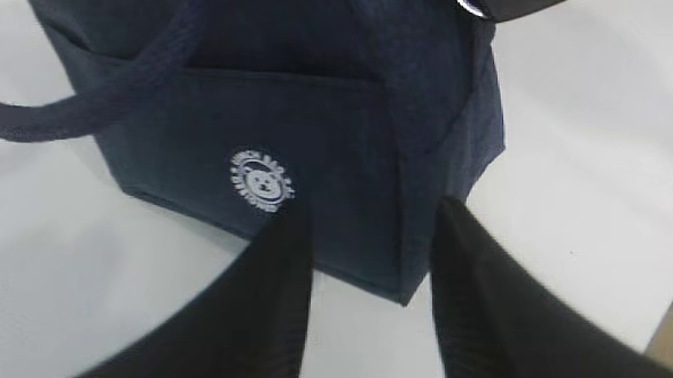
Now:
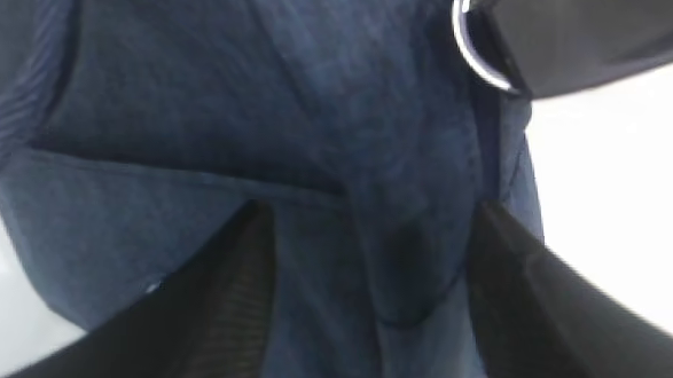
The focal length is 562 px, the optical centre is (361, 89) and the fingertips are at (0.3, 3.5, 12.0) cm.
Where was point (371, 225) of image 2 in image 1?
[397, 99]
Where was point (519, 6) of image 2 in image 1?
out of view
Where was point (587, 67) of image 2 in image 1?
[526, 2]
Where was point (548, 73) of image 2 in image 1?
[504, 6]
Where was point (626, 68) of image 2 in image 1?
[547, 2]
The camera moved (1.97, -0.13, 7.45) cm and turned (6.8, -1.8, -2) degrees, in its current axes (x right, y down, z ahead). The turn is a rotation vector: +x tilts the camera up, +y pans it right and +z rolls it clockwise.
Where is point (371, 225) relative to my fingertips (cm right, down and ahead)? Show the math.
Match in image 1: (397, 99)
Lens distortion: small
With the camera's turn undone = (397, 99) rotated by (-6.8, 1.8, 2) degrees = (414, 168)
Parallax in y = 168 - 225 = -57 px
Pixels from centre = 168 - 89 = 79 px
Depth = (focal length × move down - pixels from centre × move ahead) / parallax = (562 × (-0.13) - 79 × 7.45) / (-57) = (-73.06 - 588.55) / (-57) = -661.61 / (-57) = 11.6 cm
Right of the camera = (x - centre x) × depth / focal length = (371 - 361) × 11.6 / 562 = 0.2 cm
Down from the camera = (y - centre y) × depth / focal length = (225 - 89) × 11.6 / 562 = 2.8 cm
Offset = (right, down, depth) - fingertips = (0.2, 2.8, 11.6) - (0.3, 3.5, 12.0) = (-0.1, -0.7, -0.4) cm
If I closed now, would that point be between the fingertips? yes
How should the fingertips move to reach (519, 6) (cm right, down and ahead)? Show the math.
Match in image 1: out of view, so can't triangulate
Depth by eye ≈ 10.4 cm
Right of the camera = (x - centre x) × depth / focal length = (519 - 361) × 10.4 / 562 = 2.9 cm
Down from the camera = (y - centre y) × depth / focal length = (6 - 89) × 10.4 / 562 = -1.5 cm
Offset = (right, down, depth) - fingertips = (2.9, -1.5, 10.4) - (0.3, 3.5, 12.0) = (2.6, -5.0, -1.6) cm
If I closed now, would that point be between the fingertips? no
